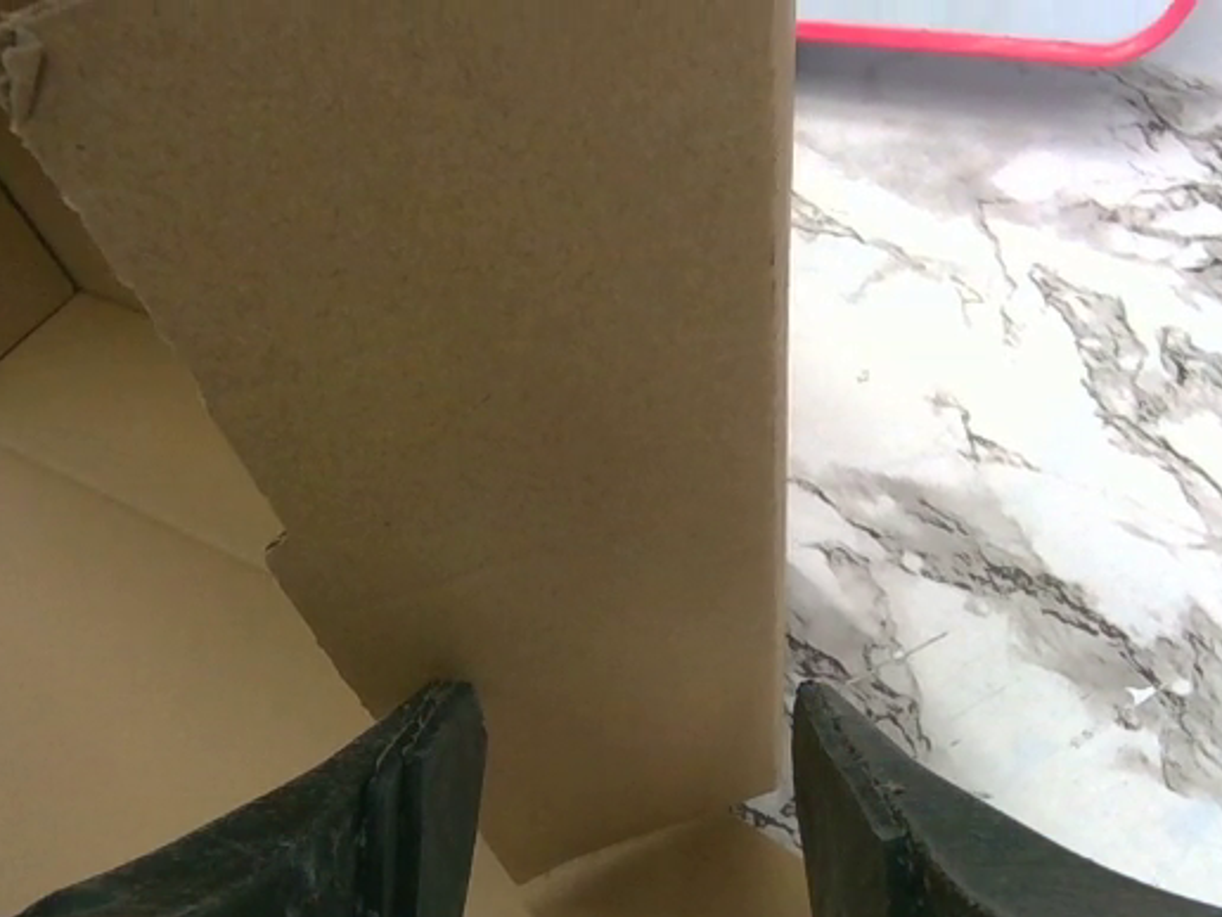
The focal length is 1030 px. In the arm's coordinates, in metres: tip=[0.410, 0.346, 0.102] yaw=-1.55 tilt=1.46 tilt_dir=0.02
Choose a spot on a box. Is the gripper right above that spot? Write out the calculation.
Box: at (429, 202)
Going straight down, the gripper lands at: (677, 879)
Gap right in the picture: about -0.009 m
Gap up in the picture: about 0.010 m
Picture right, in the arm's axes = (cos(yaw), sin(yaw)) = (cos(-1.55), sin(-1.55)) = (0.021, -1.000)
Picture up, in the arm's axes = (-sin(yaw), cos(yaw)) = (1.000, 0.021)
Move = gap right * picture right + gap up * picture up = -0.009 * (0.021, -1.000) + 0.010 * (1.000, 0.021) = (0.010, 0.009) m
Goal = tip + move = (0.410, 0.346) + (0.010, 0.009) = (0.420, 0.355) m
Distance to move = sqrt(0.010^2 + 0.009^2) = 0.013 m
Lined up (within 0.02 m)? 0.013 < 0.02, so yes
